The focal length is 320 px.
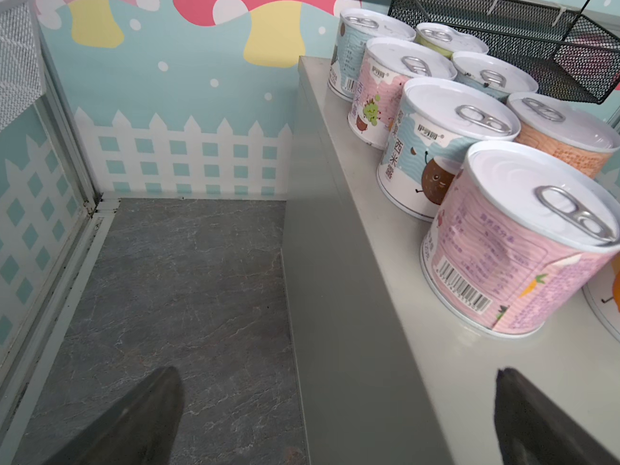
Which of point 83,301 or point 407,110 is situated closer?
point 407,110

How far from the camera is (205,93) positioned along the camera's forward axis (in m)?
0.582

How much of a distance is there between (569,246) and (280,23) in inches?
21.43

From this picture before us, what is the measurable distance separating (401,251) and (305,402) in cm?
31.6

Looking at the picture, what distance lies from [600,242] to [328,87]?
268mm

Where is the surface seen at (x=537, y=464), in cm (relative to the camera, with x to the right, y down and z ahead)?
(5.5, 5.2, 7.7)

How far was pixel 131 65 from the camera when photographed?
0.539 m

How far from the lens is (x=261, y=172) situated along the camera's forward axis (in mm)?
714

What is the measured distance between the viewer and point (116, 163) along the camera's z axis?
25.96 inches

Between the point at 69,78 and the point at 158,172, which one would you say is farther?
the point at 158,172

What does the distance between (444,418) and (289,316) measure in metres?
0.417

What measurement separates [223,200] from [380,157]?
0.513 m

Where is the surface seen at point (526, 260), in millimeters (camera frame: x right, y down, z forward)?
(88, 11, 123)

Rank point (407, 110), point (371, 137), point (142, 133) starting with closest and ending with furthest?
point (407, 110) < point (371, 137) < point (142, 133)

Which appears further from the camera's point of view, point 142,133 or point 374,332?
point 142,133

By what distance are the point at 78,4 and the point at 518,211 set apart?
0.631 meters

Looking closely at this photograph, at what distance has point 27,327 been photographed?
53.2 cm

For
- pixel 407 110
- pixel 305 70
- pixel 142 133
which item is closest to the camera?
pixel 407 110

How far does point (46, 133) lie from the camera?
565 millimetres

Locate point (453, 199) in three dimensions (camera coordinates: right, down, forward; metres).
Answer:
(0.070, -0.016, 0.149)

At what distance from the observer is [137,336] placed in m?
0.496

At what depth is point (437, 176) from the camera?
0.598 feet

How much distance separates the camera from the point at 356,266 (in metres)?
0.211
